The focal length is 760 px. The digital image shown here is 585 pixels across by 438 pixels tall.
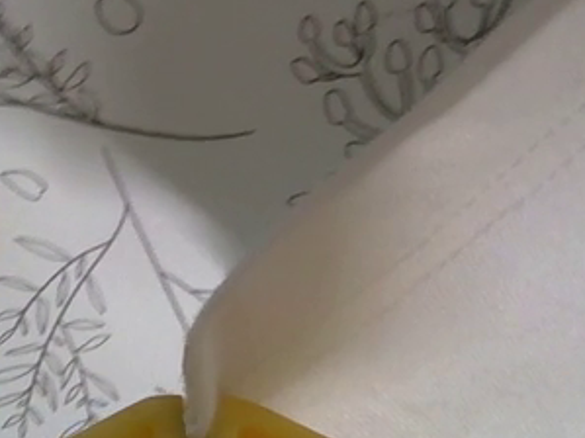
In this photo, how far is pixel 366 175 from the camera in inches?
4.54

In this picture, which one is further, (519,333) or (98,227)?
(519,333)

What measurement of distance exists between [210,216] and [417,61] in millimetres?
39

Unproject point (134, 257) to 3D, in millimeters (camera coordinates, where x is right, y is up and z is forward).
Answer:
(-26, -6, 122)

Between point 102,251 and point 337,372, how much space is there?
0.046 metres

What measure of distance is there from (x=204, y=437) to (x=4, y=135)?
5.4 cm

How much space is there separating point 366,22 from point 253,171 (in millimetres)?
28

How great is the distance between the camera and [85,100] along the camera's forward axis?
10.6 centimetres

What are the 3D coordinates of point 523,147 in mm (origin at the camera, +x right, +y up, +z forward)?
(34, 11, 119)

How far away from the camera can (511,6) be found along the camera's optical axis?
11.1 cm

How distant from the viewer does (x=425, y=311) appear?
0.133m

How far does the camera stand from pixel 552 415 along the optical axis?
156 mm

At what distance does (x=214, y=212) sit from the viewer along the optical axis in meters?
0.120

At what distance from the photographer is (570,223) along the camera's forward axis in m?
0.130

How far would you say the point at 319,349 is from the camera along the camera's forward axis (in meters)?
0.131

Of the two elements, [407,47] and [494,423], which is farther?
[494,423]

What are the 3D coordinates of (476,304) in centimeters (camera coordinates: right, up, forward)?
(3.0, -1.4, 13.5)

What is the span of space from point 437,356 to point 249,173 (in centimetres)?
4.9

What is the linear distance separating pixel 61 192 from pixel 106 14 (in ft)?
0.095

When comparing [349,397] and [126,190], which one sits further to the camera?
[349,397]

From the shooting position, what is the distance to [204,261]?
4.91 inches
